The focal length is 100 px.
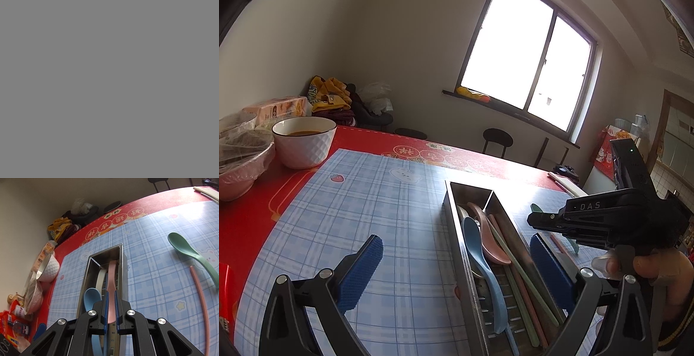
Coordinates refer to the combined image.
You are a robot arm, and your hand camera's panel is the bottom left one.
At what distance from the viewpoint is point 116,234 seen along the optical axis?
31.1 centimetres

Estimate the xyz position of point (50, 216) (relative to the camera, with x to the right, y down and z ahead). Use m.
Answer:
(-0.688, -0.596, 0.884)

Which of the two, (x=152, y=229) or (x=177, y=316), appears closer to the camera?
(x=177, y=316)

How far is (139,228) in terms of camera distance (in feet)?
0.866

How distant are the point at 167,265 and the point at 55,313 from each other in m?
0.351

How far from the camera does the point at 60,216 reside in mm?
1030

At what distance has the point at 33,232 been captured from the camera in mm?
676

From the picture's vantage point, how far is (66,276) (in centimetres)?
34.4

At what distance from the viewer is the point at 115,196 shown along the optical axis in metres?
0.917

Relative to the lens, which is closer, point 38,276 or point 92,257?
point 92,257

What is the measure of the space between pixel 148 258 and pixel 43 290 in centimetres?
51.0

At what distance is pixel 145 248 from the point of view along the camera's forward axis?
8.37 inches

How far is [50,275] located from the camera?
372 millimetres

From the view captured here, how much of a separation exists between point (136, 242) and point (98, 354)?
0.264 m

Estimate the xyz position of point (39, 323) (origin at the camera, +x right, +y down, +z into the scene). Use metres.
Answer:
(-0.320, 0.249, 0.301)

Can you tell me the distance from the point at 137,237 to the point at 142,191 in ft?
3.397

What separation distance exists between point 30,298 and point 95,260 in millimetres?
363

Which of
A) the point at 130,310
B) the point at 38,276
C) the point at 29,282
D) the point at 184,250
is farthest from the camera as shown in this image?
the point at 29,282

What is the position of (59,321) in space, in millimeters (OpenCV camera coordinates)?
(-40, 42, 62)

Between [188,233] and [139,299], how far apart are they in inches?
7.54

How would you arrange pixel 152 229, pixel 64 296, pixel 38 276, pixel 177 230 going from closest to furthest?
pixel 177 230
pixel 152 229
pixel 64 296
pixel 38 276

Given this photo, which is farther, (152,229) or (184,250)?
(152,229)

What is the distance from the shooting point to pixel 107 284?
192 mm
